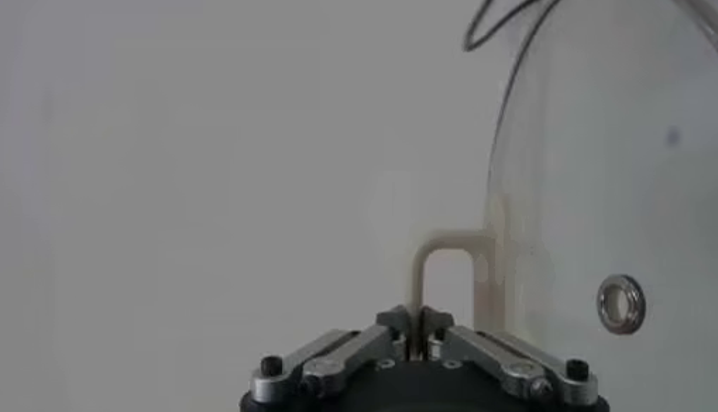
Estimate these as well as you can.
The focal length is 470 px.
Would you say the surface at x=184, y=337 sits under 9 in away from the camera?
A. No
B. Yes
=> A
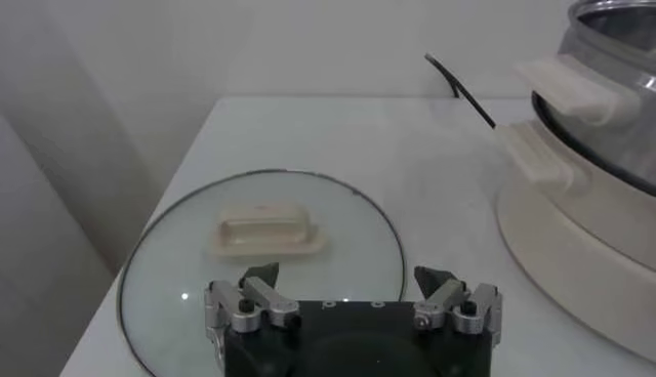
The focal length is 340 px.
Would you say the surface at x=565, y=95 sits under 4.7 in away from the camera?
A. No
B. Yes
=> A
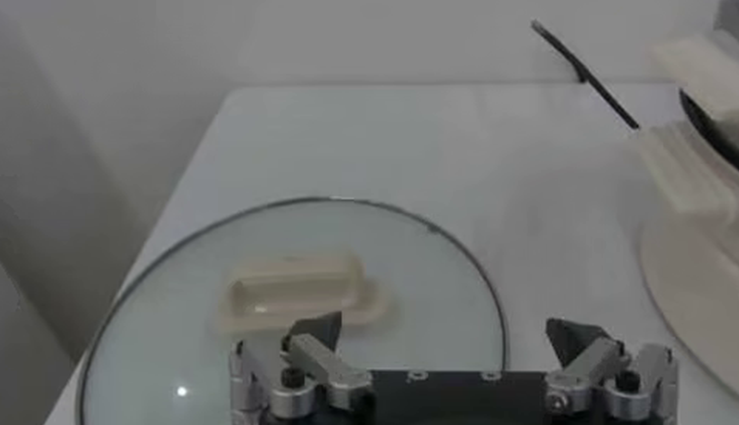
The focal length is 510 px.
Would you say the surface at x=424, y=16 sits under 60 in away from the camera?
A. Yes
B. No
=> A
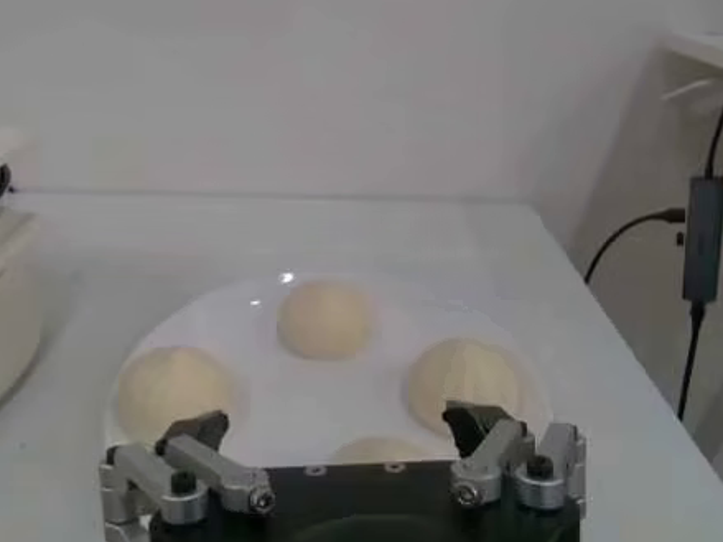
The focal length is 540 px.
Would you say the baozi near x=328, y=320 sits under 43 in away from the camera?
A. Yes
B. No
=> A
